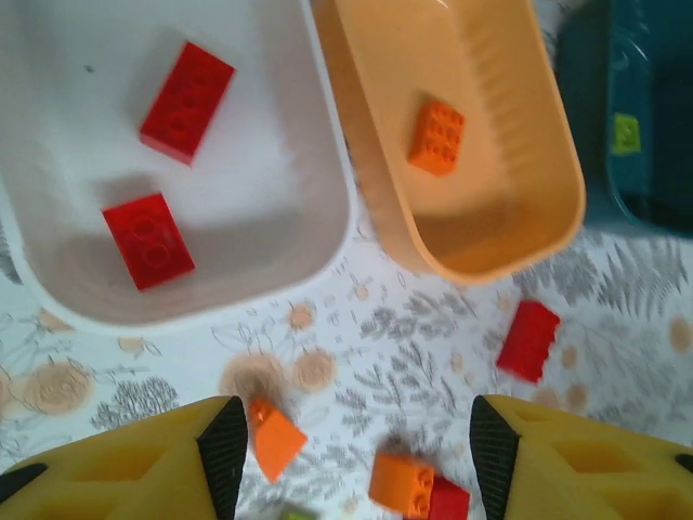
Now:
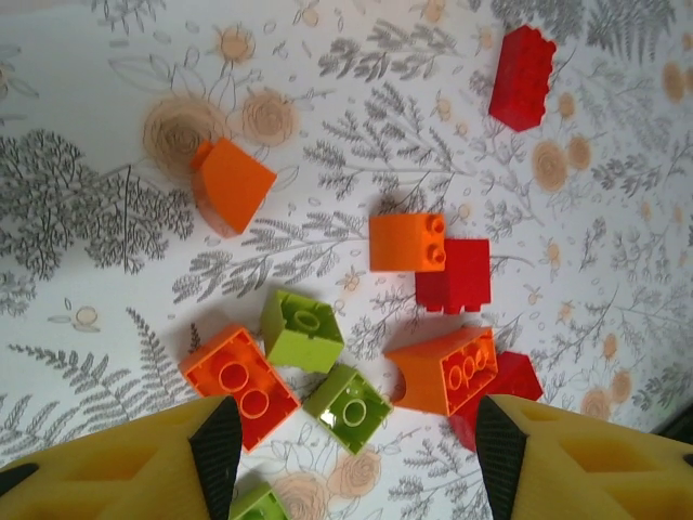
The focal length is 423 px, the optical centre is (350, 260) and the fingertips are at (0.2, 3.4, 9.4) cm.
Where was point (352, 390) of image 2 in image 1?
out of view
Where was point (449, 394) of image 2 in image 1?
out of view
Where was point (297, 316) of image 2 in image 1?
out of view
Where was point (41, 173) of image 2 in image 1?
[148, 409]
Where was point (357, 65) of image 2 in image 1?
[392, 329]
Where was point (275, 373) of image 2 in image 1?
out of view
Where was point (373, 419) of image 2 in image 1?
out of view
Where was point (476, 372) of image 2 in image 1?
out of view
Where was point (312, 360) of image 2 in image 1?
out of view
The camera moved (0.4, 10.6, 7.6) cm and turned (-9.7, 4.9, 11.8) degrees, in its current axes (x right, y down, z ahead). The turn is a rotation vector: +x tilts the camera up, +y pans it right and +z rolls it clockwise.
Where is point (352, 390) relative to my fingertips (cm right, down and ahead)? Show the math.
In image 1: out of view, so can't triangulate
Depth by eye ≈ 22.0 cm
Right of the camera = (x - centre x) * depth / focal length = (352 - 350) * 22.0 / 423 = 0.1 cm
Down from the camera = (y - centre y) * depth / focal length = (390 - 260) * 22.0 / 423 = 6.8 cm
Offset = (right, down, depth) - fingertips = (0.1, 6.8, 22.0) - (0.2, 3.4, 9.4) = (-0.1, 3.4, 12.6) cm
Is that point where the fingertips would close? no
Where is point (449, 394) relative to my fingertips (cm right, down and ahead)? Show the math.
In image 1: out of view, so can't triangulate
Depth by eye ≈ 23.3 cm
Right of the camera = (x - centre x) * depth / focal length = (449 - 350) * 23.3 / 423 = 5.5 cm
Down from the camera = (y - centre y) * depth / focal length = (394 - 260) * 23.3 / 423 = 7.4 cm
Offset = (right, down, depth) - fingertips = (5.5, 7.4, 23.3) - (0.2, 3.4, 9.4) = (5.3, 4.0, 13.9) cm
Is that point where the fingertips would close? no
